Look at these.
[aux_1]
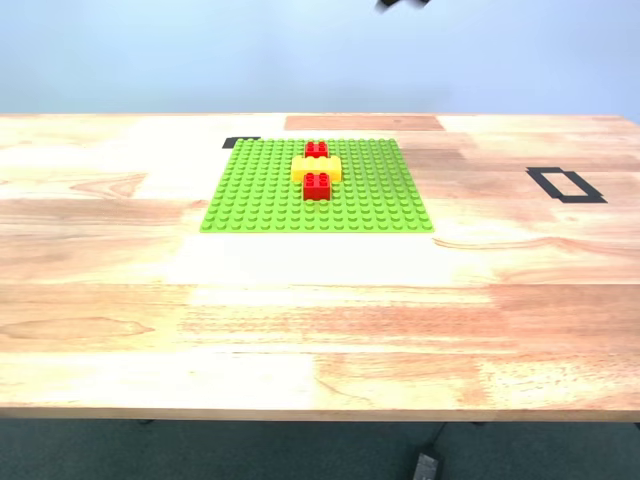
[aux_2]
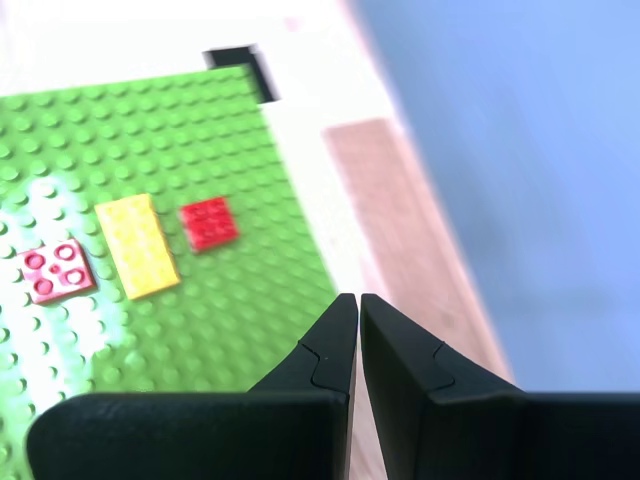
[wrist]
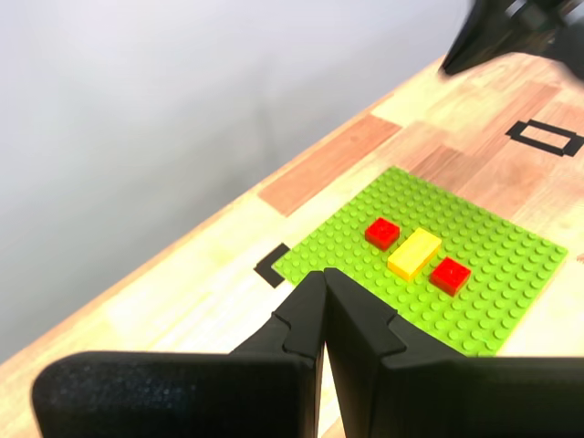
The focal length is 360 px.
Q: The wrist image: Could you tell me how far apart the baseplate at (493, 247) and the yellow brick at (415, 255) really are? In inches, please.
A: approx 4.0 inches
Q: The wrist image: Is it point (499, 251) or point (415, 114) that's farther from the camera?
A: Point (415, 114), it's more distant.
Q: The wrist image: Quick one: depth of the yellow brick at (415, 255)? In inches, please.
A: I'd estimate 16.9 inches.
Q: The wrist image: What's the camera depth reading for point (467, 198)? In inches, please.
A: That's 19.8 inches.
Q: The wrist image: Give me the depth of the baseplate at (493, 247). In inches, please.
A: I'd say 17.3 inches.
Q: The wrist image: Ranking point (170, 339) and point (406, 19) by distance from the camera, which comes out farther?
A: Probably point (406, 19).
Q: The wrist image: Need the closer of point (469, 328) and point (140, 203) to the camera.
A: Should be point (469, 328).
